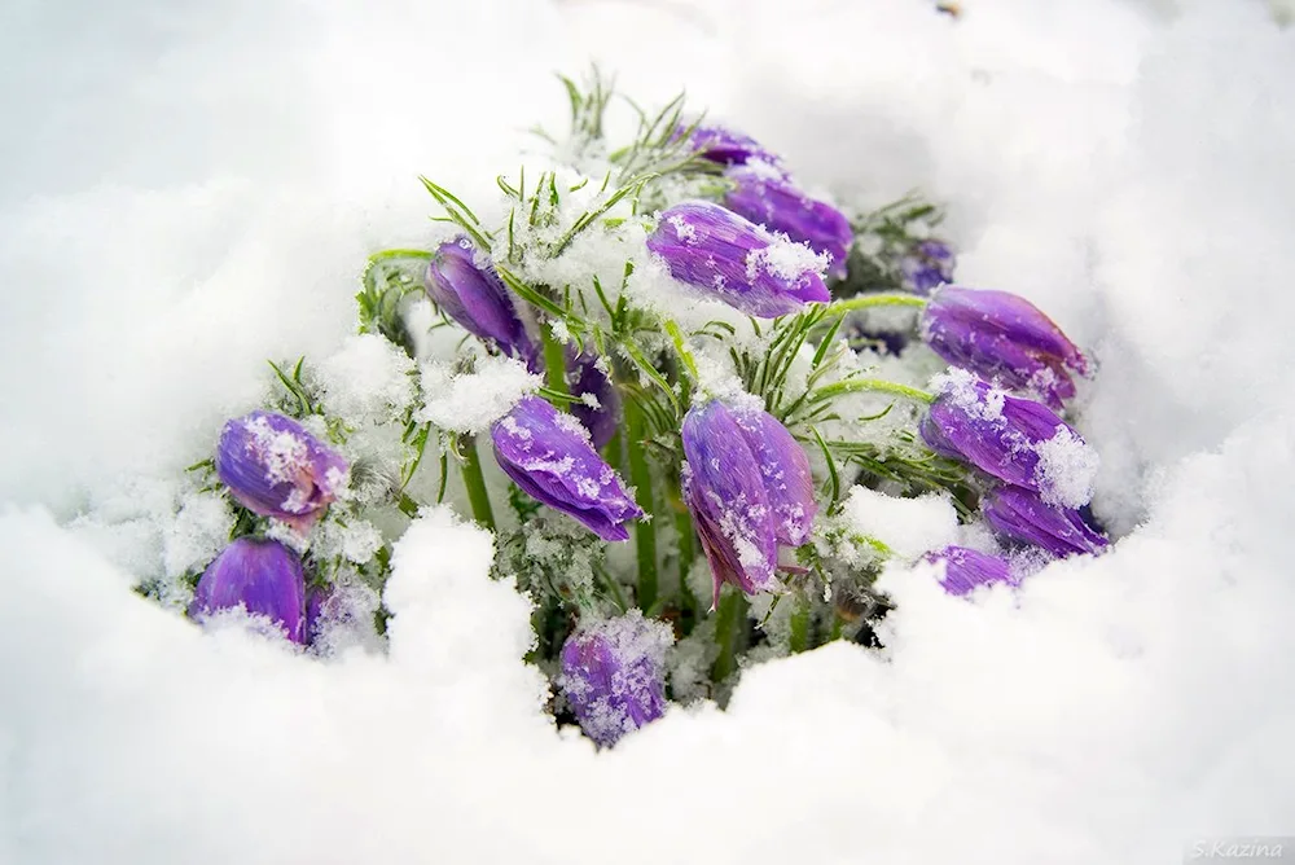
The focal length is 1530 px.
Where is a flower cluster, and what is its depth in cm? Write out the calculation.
Pixel: (664, 418)
Opposite edges: (211, 464), (1085, 373)
Apparent span = sqrt((1085 - 211)^2 + (464 - 373)^2) = 879 px
True span ≈ 20.6 cm
Distance from the camera = focal length * true span / apparent span = 1530 * 20.6 / 879 = 35.9 cm
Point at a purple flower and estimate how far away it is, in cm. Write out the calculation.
Pixel: (745, 491)
Opposite edges: (727, 405), (760, 589)
Apparent span = sqrt((760 - 727)^2 + (589 - 405)^2) = 187 px
True span ≈ 4.1 cm
Distance from the camera = focal length * true span / apparent span = 1530 * 4.1 / 187 = 33.5 cm
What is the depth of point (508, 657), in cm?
32.0
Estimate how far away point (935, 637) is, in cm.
31.6
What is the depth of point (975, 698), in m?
0.303
